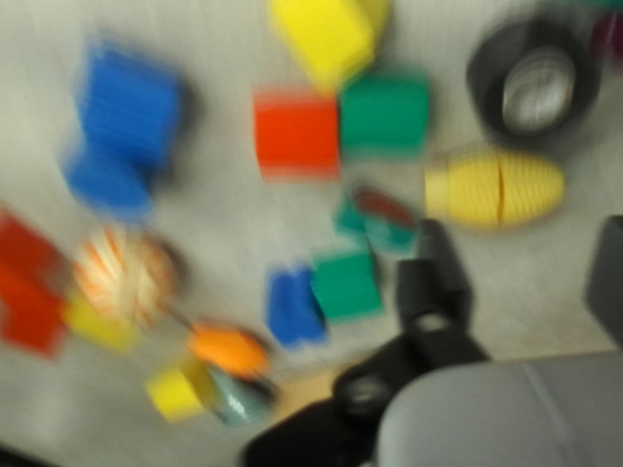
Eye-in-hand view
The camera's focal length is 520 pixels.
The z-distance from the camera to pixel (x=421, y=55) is 253 mm.
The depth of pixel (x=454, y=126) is 280 mm.
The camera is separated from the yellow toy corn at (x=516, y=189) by 264 mm.
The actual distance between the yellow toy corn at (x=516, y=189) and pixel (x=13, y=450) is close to 577 mm.
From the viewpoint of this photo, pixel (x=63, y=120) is 292 mm away.
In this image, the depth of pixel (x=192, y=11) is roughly 244 mm.
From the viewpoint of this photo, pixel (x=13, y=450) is 563 mm away.
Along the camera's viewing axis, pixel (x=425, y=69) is 258 mm out.
